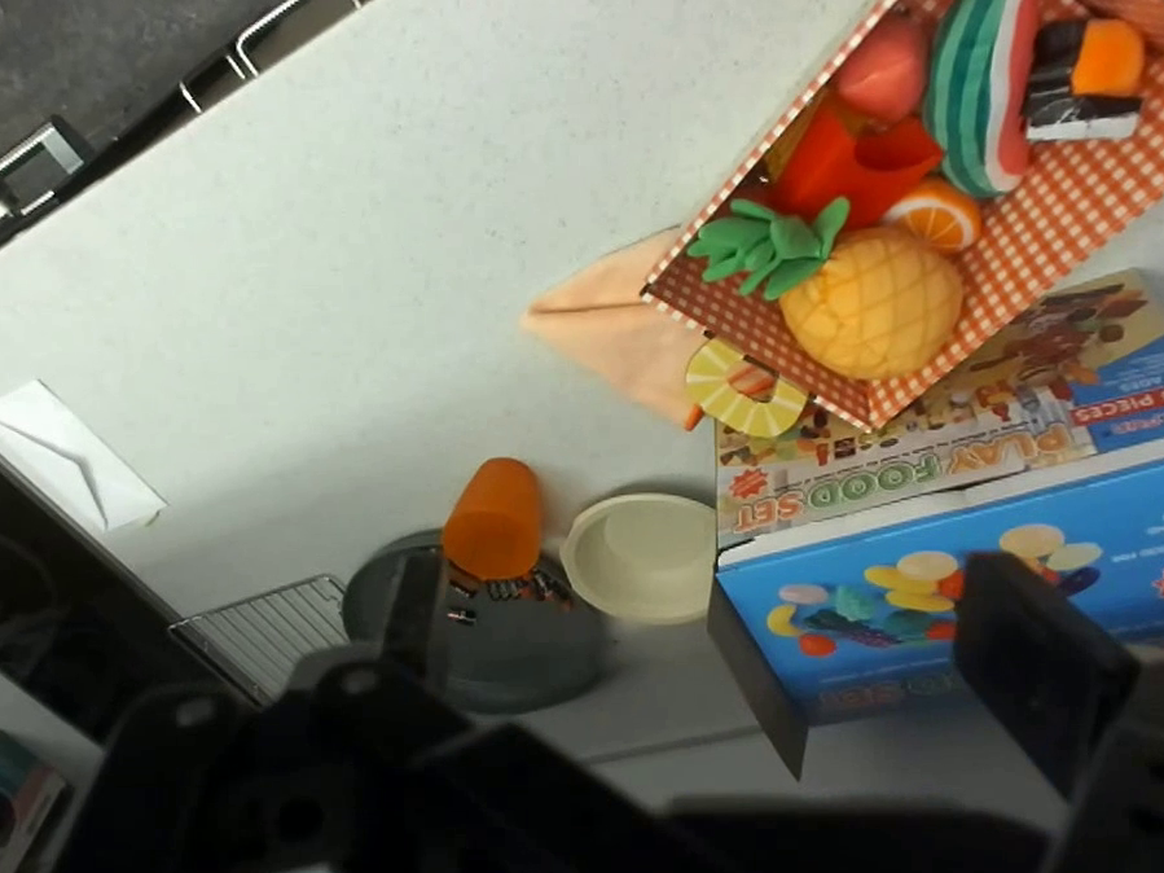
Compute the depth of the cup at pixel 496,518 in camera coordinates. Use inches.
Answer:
Approximately 29.3 inches.
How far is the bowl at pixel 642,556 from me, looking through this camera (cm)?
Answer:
Depth: 83.9 centimeters.
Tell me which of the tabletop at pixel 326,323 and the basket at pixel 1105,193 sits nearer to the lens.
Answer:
The basket is closest.
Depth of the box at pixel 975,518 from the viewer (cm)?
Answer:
Close to 53.2 centimeters.
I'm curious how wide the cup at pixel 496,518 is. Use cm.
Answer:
About 7.5 centimeters.
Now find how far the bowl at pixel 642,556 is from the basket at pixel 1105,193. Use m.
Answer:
Roughly 0.448 meters in a straight line.
